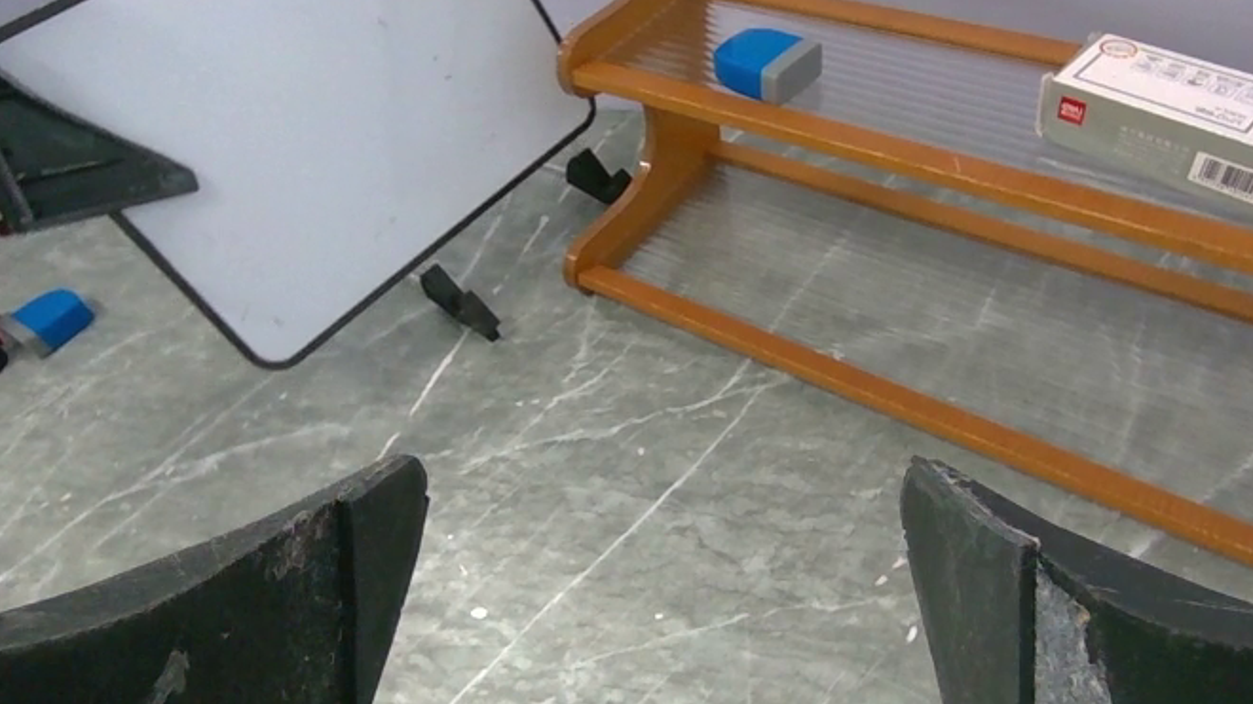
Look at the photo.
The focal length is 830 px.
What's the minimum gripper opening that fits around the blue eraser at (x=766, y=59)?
6 cm
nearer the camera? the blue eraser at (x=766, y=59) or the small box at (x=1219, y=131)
The small box
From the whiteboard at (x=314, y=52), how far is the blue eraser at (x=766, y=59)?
26 cm
